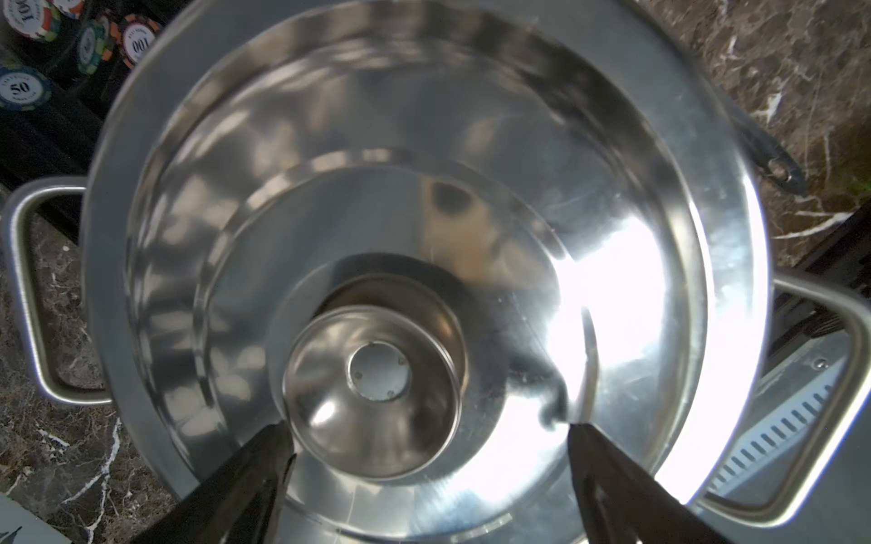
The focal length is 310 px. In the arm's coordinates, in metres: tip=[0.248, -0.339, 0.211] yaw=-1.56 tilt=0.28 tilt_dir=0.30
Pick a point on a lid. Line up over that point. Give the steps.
Lid: pixel (471, 212)
Spot straight below the gripper: (432, 396)
Error right in the picture ~ 0.013 m
Error up in the picture ~ 0.064 m
Picture right, in the arm's axes = (cos(yaw), sin(yaw)) = (cos(-1.56), sin(-1.56)) = (0.011, -1.000)
Picture up, in the arm's axes = (-sin(yaw), cos(yaw)) = (1.000, 0.011)
Move = error right * picture right + error up * picture up = 0.013 * (0.011, -1.000) + 0.064 * (1.000, 0.011) = (0.064, -0.012) m
Target = tip + move = (0.248, -0.339) + (0.064, -0.012) = (0.312, -0.351) m
Length of the move = sqrt(0.064**2 + (-0.012)**2) = 0.065 m
Lined up before the move (within 0.02 m)? 0.065 >= 0.02, so no
